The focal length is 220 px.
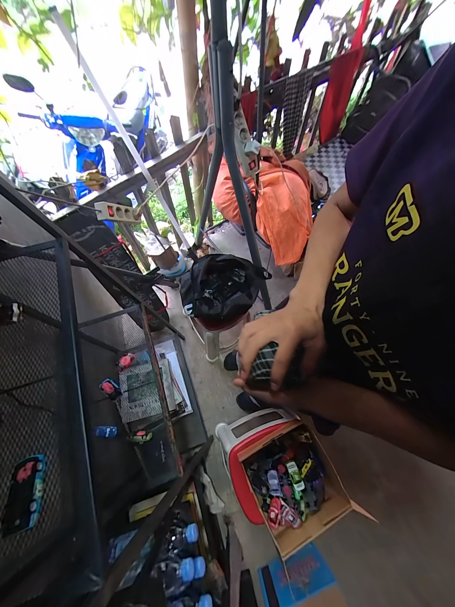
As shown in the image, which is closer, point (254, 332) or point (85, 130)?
point (254, 332)

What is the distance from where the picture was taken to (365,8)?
1207 mm

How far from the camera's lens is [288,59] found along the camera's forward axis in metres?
1.25

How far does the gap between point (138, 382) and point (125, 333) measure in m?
0.42

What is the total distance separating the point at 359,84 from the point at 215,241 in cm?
157.4

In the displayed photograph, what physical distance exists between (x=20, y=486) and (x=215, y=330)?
0.75 m

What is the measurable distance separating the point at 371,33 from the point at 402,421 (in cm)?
220.0

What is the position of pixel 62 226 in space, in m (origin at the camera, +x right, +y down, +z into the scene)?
(-0.696, -0.324, 0.942)

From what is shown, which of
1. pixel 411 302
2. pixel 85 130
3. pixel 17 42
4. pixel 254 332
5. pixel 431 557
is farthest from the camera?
pixel 85 130

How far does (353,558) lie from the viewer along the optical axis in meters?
0.96

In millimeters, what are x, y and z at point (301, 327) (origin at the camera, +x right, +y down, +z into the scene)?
(97, 31, 293)

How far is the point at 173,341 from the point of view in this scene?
4.015ft

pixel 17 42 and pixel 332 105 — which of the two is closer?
pixel 17 42

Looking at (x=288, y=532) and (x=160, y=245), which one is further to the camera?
(x=160, y=245)

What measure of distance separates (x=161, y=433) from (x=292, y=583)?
73.6 cm

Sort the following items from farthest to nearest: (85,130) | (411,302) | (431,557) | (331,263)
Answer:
1. (85,130)
2. (431,557)
3. (331,263)
4. (411,302)

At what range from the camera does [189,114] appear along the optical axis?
109.2 cm

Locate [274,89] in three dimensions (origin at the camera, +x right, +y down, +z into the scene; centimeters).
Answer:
(26.3, -119.6, 124.9)

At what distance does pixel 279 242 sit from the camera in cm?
114.7

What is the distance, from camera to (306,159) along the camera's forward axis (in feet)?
4.92

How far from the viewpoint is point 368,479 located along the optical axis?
3.651 ft

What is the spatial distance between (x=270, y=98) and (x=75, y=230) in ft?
4.20

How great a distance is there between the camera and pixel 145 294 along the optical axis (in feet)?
4.20
